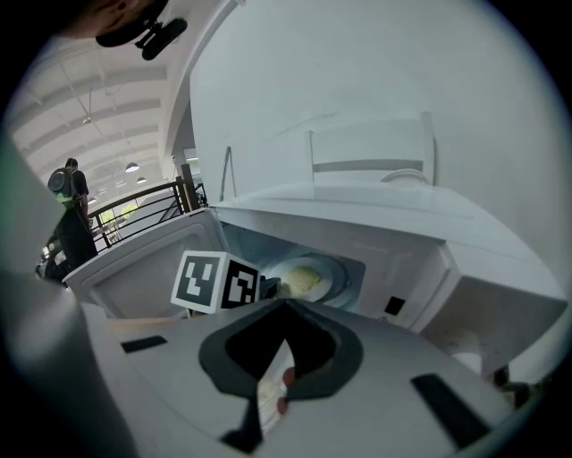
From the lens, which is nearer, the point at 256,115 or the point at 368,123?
the point at 368,123

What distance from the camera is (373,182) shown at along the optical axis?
0.296 metres

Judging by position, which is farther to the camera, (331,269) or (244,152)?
(244,152)

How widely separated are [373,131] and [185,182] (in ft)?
8.458

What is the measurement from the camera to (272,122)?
0.467 meters

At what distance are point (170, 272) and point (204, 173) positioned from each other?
123.3 cm

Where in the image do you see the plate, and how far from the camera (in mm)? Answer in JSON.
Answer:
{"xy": [320, 291], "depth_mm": 279}

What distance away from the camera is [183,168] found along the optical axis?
5.976ft

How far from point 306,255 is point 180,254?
0.325m

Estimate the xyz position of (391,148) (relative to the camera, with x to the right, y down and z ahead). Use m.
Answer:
(0.249, -0.195, 0.245)

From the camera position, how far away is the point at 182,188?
2039 millimetres

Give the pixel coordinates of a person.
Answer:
(67, 183)

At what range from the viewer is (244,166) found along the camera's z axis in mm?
684

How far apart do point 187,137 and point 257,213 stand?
418.3cm

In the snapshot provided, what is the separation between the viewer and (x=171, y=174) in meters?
3.028

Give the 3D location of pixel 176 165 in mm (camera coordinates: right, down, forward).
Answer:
(-3182, -1875, 3029)

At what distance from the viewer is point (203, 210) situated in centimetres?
24.4

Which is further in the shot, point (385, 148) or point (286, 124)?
point (286, 124)

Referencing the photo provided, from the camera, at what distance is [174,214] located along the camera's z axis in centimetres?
224.0
